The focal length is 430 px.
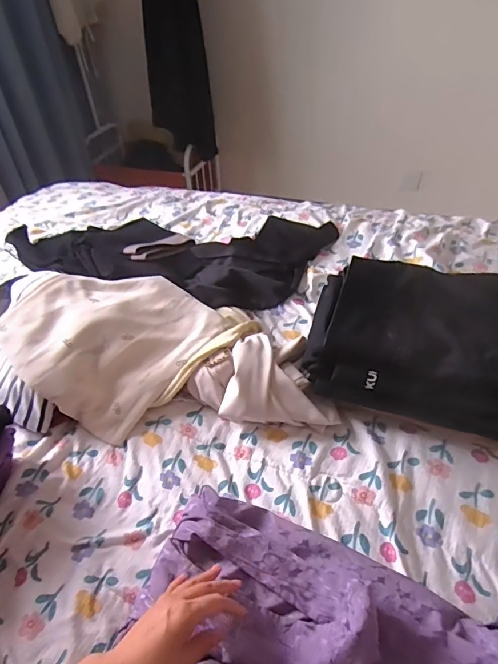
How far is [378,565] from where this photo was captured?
0.50 m

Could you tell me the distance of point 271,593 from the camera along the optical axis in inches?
18.91

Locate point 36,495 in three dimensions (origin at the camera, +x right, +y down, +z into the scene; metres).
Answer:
(-0.318, 0.244, 0.597)

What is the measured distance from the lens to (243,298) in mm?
909

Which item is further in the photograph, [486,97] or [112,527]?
[486,97]

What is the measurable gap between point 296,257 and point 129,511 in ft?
2.17

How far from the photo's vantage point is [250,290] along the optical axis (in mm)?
912

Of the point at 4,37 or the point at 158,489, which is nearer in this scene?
the point at 158,489

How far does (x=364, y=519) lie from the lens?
0.56m

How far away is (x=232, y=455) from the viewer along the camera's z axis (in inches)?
25.88

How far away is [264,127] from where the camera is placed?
2.20 m

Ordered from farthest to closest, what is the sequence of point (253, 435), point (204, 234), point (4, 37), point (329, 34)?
point (329, 34)
point (4, 37)
point (204, 234)
point (253, 435)

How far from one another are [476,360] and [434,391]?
2.50 inches

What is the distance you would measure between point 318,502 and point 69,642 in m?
0.36

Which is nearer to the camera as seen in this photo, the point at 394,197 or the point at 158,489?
the point at 158,489

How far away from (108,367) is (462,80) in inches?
73.06

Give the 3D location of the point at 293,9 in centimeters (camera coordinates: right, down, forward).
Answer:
(16.8, -129.2, 199.0)

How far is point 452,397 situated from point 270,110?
1.93 m

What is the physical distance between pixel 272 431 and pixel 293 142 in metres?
1.86

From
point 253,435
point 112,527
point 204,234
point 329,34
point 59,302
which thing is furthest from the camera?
point 329,34

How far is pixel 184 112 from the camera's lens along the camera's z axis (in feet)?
6.51

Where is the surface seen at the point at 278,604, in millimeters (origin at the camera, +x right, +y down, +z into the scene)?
(36, 322, 474)

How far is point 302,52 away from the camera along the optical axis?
205.4 cm
